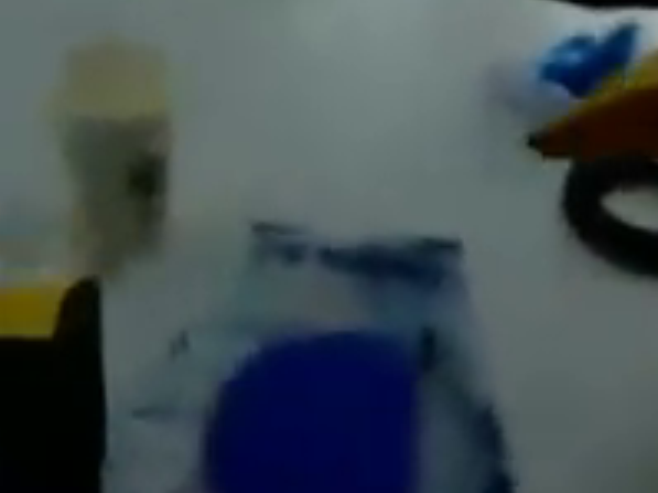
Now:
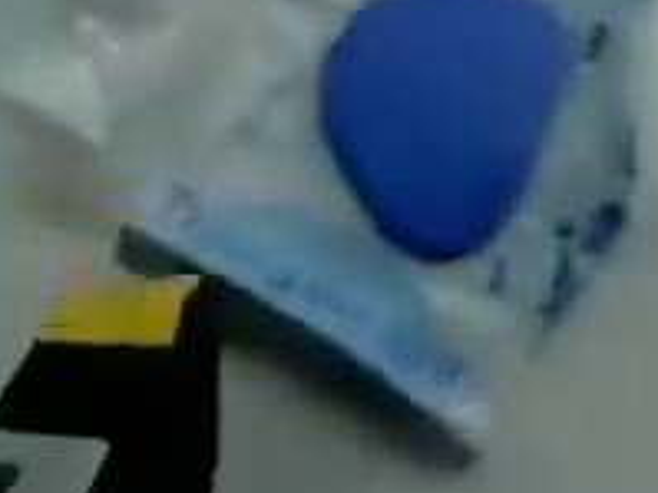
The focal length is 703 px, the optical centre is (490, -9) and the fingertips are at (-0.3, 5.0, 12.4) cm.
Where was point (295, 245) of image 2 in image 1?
out of view
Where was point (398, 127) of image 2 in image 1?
[289, 488]
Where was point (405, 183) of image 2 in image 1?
out of view
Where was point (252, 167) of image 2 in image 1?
out of view
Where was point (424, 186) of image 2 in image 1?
out of view
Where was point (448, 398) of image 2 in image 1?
out of view
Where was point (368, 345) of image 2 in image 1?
out of view
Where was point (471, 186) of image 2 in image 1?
out of view
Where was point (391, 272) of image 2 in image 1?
out of view
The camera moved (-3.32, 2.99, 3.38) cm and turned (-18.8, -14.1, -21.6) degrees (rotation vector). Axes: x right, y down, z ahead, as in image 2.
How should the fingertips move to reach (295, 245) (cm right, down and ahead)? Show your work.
Same point in image 1: out of view, so can't triangulate
Depth ≈ 16.4 cm
Right of the camera ≈ -4.9 cm
Down from the camera ≈ 6.4 cm
From the fingertips = (right, down, depth) - fingertips = (-4.9, 6.4, 16.4) - (-0.3, 5.0, 12.4) = (-4.6, 1.4, 4.0) cm
Between the fingers? no
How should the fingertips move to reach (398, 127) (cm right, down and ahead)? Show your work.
Same point in image 1: (289, 488)
Lens distortion: too large to triangulate
Depth ≈ 19.9 cm
Right of the camera = (x - centre x) · depth / focal length = (398 - 490) · 19.9 / 703 = -2.6 cm
Down from the camera = (y - centre y) · depth / focal length = (127 - (-9)) · 19.9 / 703 = 3.8 cm
From the fingertips = (right, down, depth) - fingertips = (-2.6, 3.8, 19.9) - (-0.3, 5.0, 12.4) = (-2.3, -1.2, 7.5) cm
Between the fingers? no
